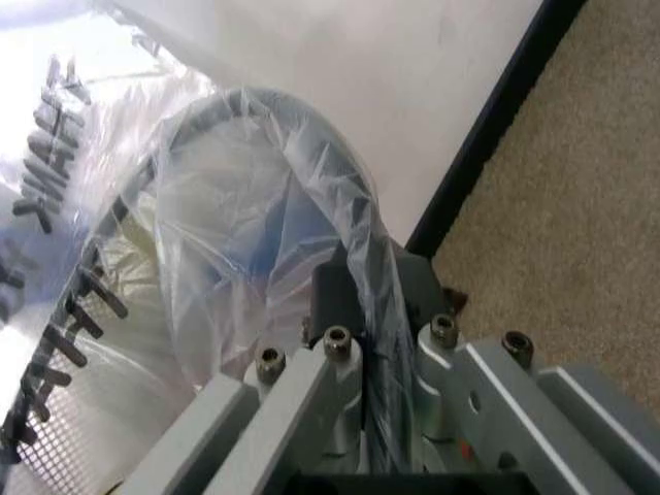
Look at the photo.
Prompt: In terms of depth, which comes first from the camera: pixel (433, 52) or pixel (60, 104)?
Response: That's pixel (60, 104).

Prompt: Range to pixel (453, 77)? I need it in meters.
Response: Its depth is about 0.420 metres.

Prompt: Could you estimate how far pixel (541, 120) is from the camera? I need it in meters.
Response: I'd estimate 0.431 metres.

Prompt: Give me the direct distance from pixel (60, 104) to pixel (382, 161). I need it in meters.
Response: Just about 0.327 metres.

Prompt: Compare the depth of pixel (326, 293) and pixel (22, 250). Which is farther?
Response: Pixel (22, 250), by depth.

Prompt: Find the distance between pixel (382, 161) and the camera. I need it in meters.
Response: I'd say 0.428 metres.

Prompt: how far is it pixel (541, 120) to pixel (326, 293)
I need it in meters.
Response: About 0.450 metres apart.

